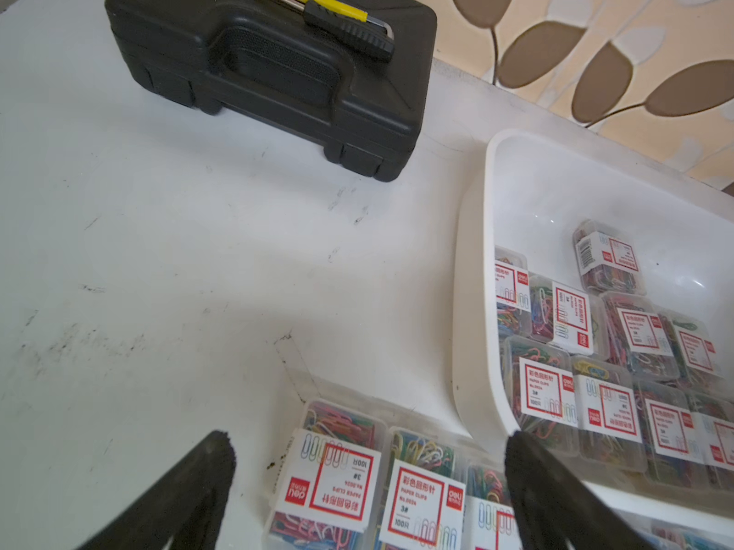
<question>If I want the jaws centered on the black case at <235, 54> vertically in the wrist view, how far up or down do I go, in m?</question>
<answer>Up: 0.124 m</answer>
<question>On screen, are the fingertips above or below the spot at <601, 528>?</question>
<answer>Above</answer>
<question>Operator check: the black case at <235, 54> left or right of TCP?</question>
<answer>Left</answer>
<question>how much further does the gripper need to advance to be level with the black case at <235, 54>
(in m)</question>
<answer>0.226 m</answer>
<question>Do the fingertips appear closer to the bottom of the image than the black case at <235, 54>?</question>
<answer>Yes</answer>
